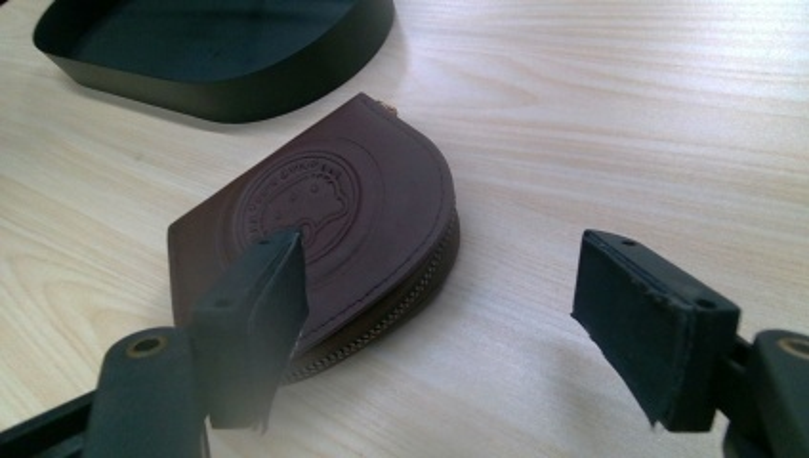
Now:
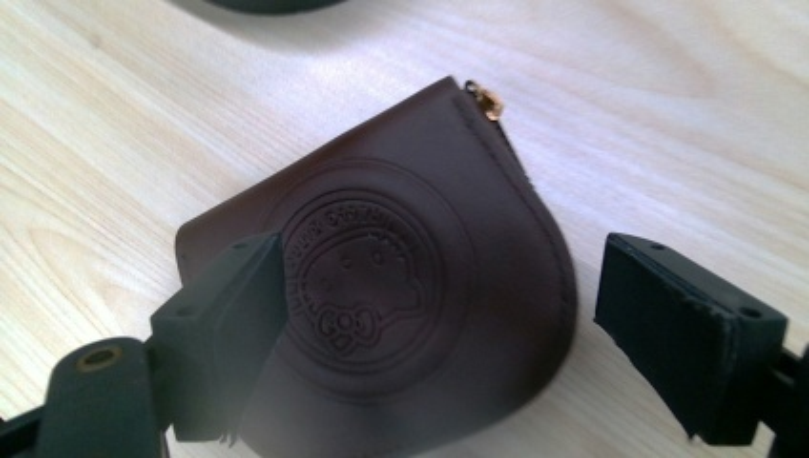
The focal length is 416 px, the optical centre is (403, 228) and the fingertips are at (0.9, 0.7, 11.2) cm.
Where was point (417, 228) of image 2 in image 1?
[340, 163]
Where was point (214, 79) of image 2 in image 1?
[216, 159]
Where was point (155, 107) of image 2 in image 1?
[171, 184]
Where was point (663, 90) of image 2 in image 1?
[507, 106]
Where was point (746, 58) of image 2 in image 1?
[550, 82]
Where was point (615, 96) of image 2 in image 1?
[479, 115]
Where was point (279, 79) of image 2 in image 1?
[260, 150]
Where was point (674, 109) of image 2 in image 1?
[517, 114]
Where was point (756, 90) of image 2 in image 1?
[562, 95]
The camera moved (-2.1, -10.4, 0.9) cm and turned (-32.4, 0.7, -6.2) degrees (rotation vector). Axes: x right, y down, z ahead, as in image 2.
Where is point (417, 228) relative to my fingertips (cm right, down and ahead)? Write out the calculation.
Match in image 1: (340, 163)
Lens distortion: small
Corrected for the turn = (340, 163) rotated by (32.4, -0.7, 6.2) degrees = (339, -148)
Shift in y = -148 - 228 = -376 px
Pixels from centre = -148 - 228 = -376 px
Depth = (focal length * move down - pixels from centre * move ahead) / shift = (416 * (-10.4) - (-376) * 0.9) / (-376) = (-4326.4 - (-338.4)) / (-376) = -3988 / (-376) = 10.6 cm
Right of the camera = (x - centre x) * depth / focal length = (417 - 403) * 10.6 / 416 = 0.4 cm
Down from the camera = (y - centre y) * depth / focal length = (228 - 228) * 10.6 / 416 = 0.0 cm
From the fingertips = (right, down, depth) - fingertips = (0.4, 0.0, 10.6) - (0.9, 0.7, 11.2) = (-0.5, -0.7, -0.6) cm
Between the fingers? yes
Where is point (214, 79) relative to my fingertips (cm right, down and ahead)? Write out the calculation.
Match in image 1: (216, 159)
Lens distortion: small
Corrected for the turn = (216, 159) rotated by (32.4, -0.7, 6.2) degrees = (171, -178)
Shift in y = -178 - 79 = -257 px
Pixels from centre = -178 - 228 = -406 px
Depth = (focal length * move down - pixels from centre * move ahead) / shift = (416 * (-10.4) - (-406) * 0.9) / (-257) = (-4326.4 - (-365.4)) / (-257) = -3961 / (-257) = 15.4 cm
Right of the camera = (x - centre x) * depth / focal length = (214 - 403) * 15.4 / 416 = -7.0 cm
Down from the camera = (y - centre y) * depth / focal length = (79 - 228) * 15.4 / 416 = -5.5 cm
From the fingertips = (right, down, depth) - fingertips = (-7.0, -5.5, 15.4) - (0.9, 0.7, 11.2) = (-7.9, -6.2, 4.2) cm
Between the fingers? no
